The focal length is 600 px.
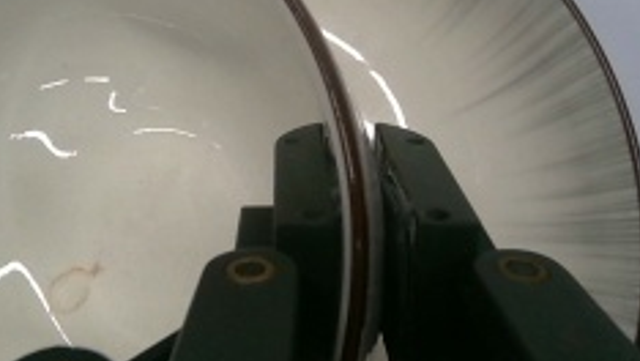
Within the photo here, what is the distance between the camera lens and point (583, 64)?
115 mm

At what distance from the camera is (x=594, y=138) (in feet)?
0.379

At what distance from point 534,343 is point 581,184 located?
0.224 feet

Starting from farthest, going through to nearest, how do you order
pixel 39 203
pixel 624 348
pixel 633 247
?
pixel 39 203, pixel 633 247, pixel 624 348

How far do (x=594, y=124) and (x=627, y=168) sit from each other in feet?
0.034

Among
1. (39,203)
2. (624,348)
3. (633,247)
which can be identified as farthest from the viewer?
(39,203)

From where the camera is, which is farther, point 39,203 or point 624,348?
point 39,203

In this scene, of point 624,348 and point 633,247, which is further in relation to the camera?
point 633,247

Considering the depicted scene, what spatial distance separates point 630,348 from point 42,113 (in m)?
0.150

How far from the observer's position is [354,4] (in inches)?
5.67

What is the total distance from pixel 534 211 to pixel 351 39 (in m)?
0.058

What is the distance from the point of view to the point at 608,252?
0.372ft

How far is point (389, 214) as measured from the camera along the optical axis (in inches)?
3.40

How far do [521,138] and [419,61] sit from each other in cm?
2.9

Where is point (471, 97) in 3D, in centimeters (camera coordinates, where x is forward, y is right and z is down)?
(13.5, 3.4, -1.9)

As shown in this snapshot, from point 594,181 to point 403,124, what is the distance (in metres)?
0.044

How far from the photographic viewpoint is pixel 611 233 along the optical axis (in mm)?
113

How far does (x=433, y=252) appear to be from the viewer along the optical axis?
3.02 inches

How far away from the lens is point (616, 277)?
0.111 metres

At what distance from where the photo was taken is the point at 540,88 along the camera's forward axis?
124mm

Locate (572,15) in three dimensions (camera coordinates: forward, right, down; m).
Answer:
(0.114, 0.049, -0.032)

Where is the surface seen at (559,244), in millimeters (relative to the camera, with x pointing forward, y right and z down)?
(123, 48, 13)
